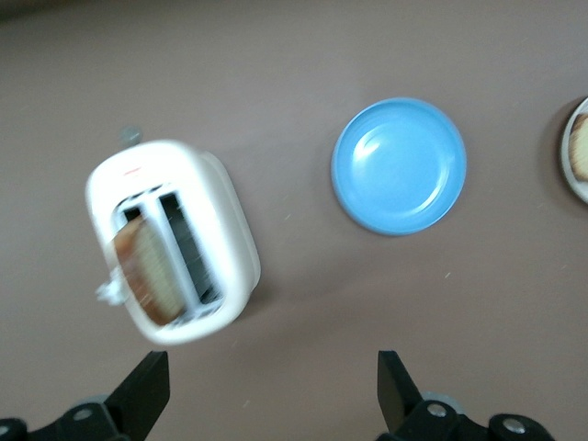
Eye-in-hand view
- EE-frame vertical error the toaster: up 2.1 centimeters
- left or right from the fingertips to the blue plate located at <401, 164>: right
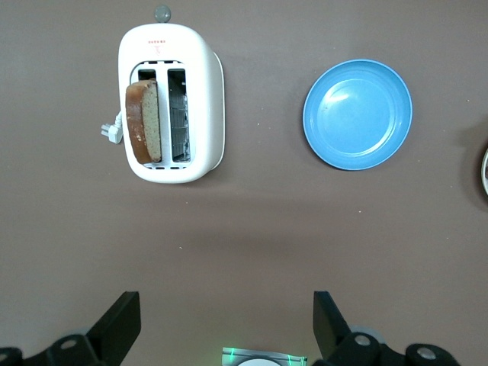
- EE-frame vertical error the toaster located at <171, 107>: up 15.4 centimeters
- left or right from the fingertips to the toaster located at <171, 107>: left
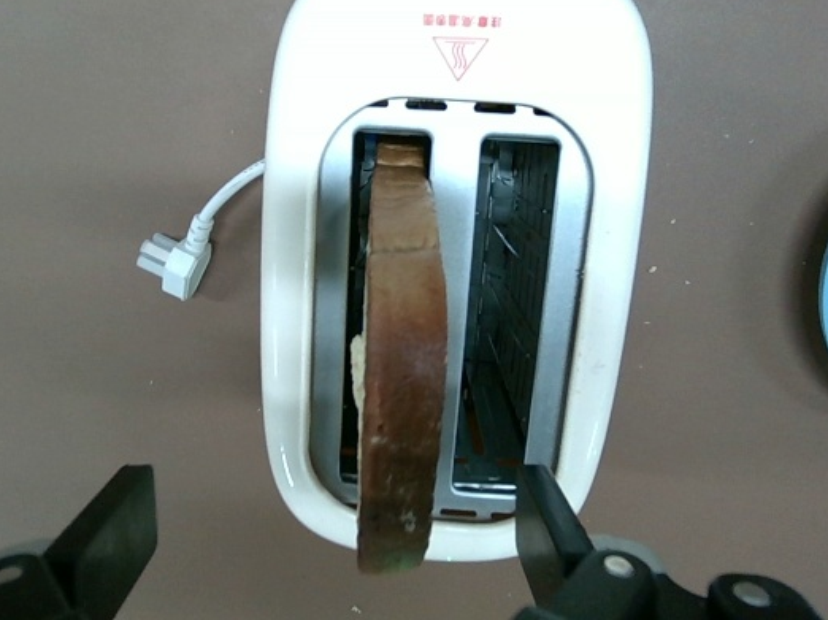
- EE-frame vertical error the white toaster located at <310, 176>: up 8.1 centimeters
- left or right from the fingertips to the white toaster located at <310, 176>: left
